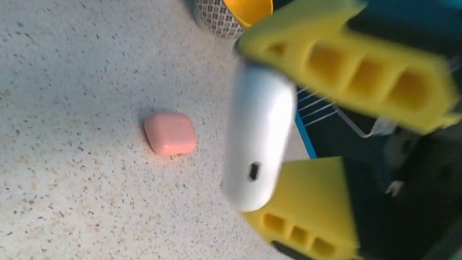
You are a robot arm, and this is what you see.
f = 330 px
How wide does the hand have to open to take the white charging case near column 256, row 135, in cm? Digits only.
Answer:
2.1
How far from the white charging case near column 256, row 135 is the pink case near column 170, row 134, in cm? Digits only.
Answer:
22.2
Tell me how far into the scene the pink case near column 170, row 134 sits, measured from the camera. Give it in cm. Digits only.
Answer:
31.5
